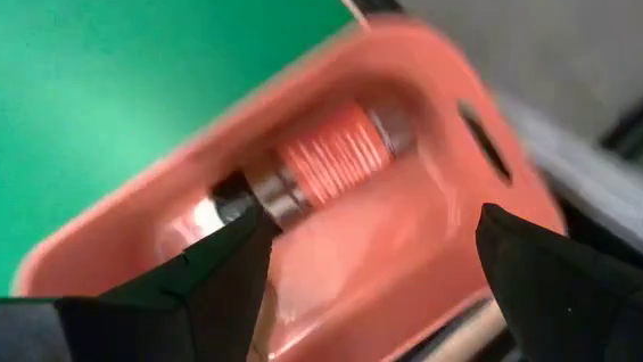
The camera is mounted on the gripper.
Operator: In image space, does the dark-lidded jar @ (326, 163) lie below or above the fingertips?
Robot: above
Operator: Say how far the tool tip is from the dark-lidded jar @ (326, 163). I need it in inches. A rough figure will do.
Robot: 3
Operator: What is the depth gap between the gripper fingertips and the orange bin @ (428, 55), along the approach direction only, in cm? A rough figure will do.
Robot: 7
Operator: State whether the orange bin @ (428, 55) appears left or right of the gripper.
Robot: right
